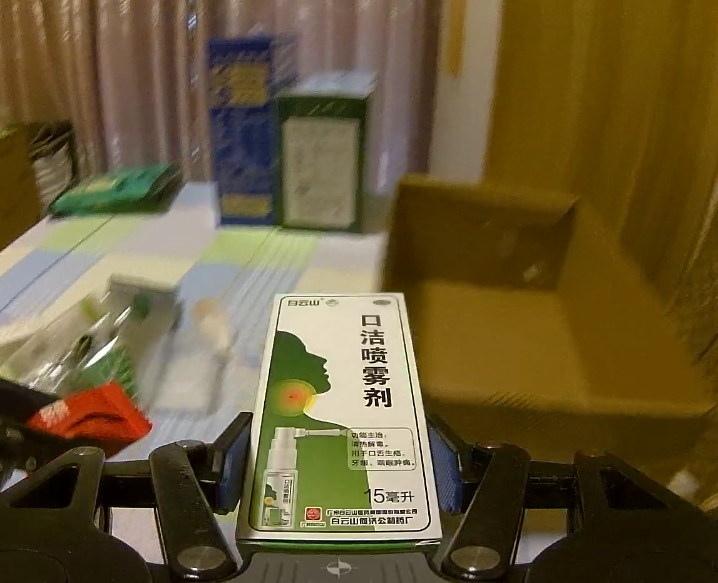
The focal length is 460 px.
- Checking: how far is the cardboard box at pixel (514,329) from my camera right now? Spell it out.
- Nineteen inches
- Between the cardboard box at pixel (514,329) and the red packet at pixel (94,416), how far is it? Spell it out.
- Seventeen inches
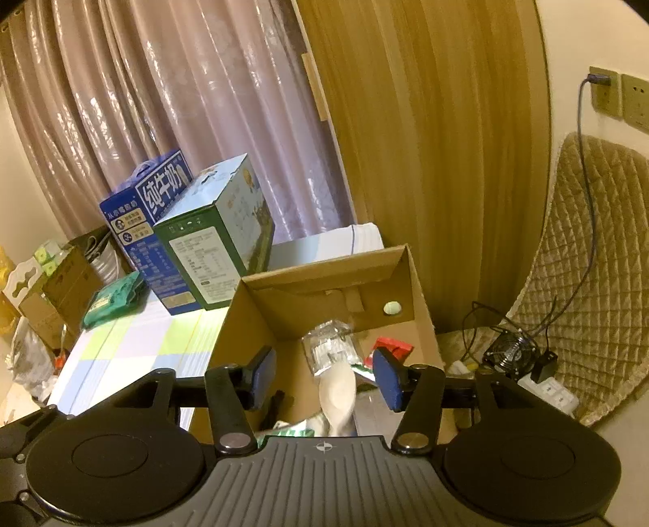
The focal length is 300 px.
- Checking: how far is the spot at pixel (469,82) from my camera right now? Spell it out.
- Eighteen inches
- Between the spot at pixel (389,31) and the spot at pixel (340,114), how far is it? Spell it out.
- Eight inches
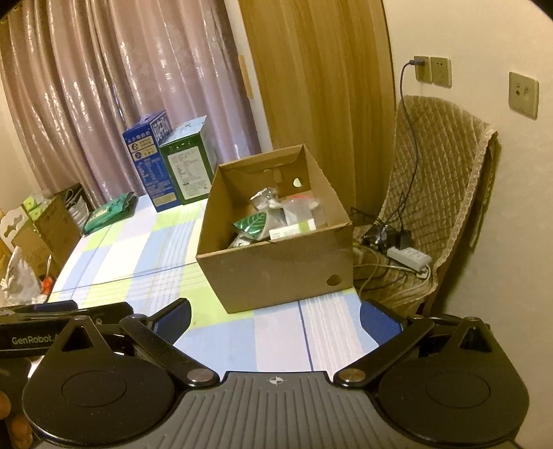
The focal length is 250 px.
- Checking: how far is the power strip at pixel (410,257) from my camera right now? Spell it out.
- Thirty inches
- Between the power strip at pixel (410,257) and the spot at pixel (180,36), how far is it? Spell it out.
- Sixty-six inches
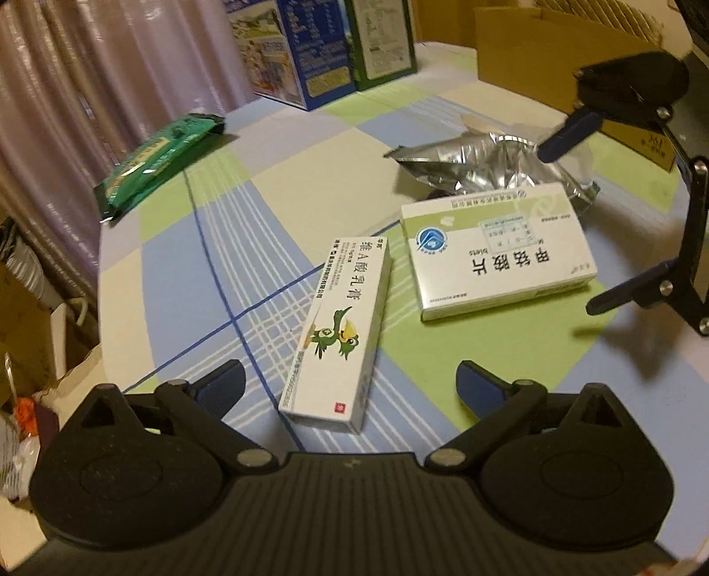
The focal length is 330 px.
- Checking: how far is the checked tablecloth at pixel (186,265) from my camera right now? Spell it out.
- Eleven inches
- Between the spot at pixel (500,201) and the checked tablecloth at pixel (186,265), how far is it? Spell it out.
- Ten inches
